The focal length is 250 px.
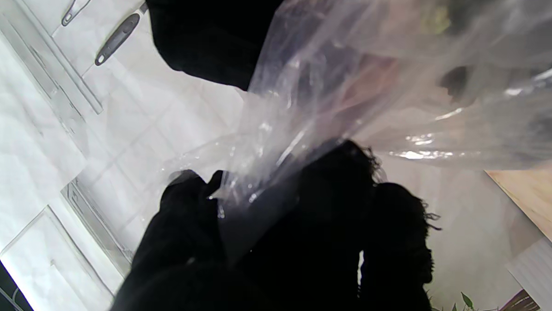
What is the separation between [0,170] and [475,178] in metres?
1.000

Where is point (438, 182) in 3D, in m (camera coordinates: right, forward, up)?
(0.300, 0.469, -0.049)

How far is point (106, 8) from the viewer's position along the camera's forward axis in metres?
0.521

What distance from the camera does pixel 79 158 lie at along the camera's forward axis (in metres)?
0.538

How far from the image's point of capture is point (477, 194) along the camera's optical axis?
0.465 m

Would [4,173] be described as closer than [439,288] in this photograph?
No

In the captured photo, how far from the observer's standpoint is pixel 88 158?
1.759 ft

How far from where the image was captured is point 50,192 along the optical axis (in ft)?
1.791

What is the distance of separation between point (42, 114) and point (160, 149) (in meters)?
0.288

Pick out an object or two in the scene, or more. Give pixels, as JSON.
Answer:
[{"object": "clear bag", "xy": [346, 82]}]

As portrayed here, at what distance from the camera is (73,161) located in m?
0.539

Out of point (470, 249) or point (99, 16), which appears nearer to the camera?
point (470, 249)

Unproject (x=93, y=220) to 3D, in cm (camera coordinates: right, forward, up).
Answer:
(-39.6, 53.1, -14.1)

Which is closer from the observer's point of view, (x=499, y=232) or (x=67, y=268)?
(x=499, y=232)

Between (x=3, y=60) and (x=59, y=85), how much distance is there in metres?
0.150

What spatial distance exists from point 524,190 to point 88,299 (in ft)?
2.799

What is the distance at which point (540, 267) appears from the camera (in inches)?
17.89

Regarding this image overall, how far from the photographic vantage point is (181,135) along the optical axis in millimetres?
511
